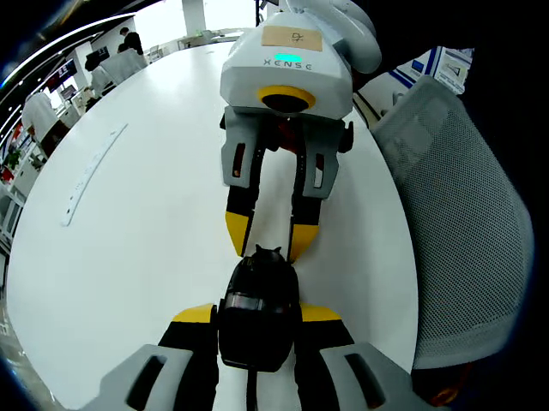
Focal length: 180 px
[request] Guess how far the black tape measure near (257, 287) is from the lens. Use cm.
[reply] 10 centimeters
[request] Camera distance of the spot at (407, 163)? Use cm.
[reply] 24 centimeters
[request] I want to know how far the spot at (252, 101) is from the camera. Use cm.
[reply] 9 centimeters
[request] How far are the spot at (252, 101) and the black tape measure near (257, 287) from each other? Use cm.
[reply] 11 centimeters
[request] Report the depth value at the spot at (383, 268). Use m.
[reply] 0.18 meters
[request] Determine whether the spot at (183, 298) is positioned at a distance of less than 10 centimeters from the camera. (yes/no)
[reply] No
